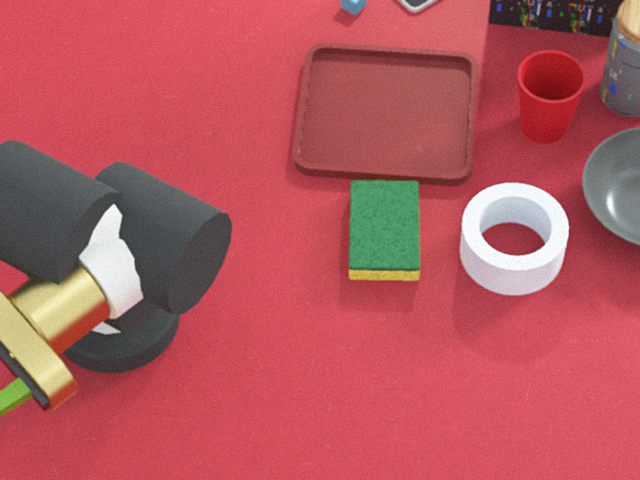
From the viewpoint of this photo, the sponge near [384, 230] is one hundred sixty-seven centimetres away.
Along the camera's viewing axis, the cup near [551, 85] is one hundred seventy-six centimetres out.
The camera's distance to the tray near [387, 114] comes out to one hundred seventy-eight centimetres.
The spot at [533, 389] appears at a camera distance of one hundred fifty-nine centimetres.
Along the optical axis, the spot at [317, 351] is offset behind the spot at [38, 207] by twenty-six centimetres.
